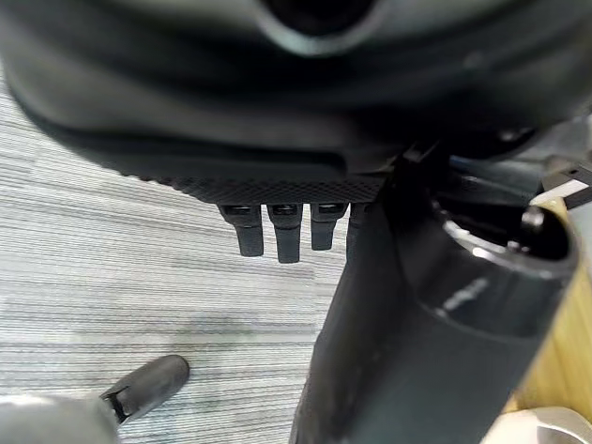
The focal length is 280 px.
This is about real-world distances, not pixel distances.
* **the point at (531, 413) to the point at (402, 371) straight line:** 53 cm.
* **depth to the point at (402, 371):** 6 cm.
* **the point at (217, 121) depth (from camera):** 6 cm.
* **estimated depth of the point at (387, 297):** 6 cm.
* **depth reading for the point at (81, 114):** 5 cm.
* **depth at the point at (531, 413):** 40 cm.
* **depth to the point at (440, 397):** 6 cm.
